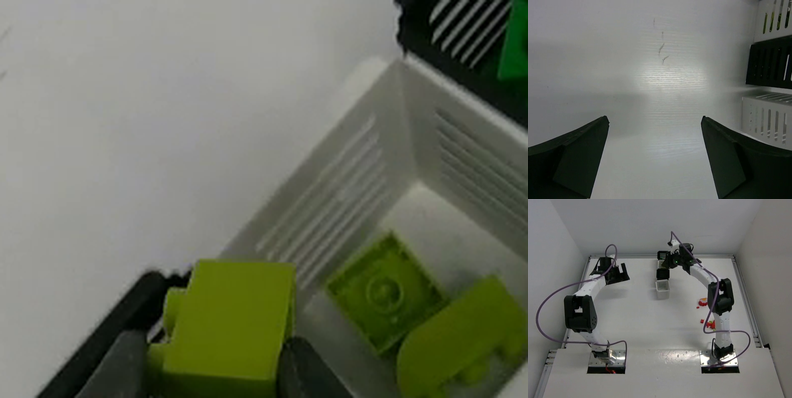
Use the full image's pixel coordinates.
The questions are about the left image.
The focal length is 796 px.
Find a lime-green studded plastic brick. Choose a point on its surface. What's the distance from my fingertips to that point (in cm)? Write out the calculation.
Where the fingertips would meet: pixel (215, 355), depth ≈ 14.9 cm
Lime-green studded plastic brick: pixel (220, 374), depth ≈ 12.7 cm
Forward = object depth - fingertip depth = 12.7 - 14.9 = -2.2 cm
Right of the fingertips ≈ 0.1 cm
Down from the fingertips ≈ 0.0 cm
Total distance = sqrt(forward^2 + right^2 + down^2) = sqrt((-2.2)^2 + 0.1^2 + 0.0^2) = 2.2 cm
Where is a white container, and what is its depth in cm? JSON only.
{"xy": [519, 200], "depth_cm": 23.2}
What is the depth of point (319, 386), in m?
0.116
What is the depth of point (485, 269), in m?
0.286
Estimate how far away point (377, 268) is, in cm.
29.0
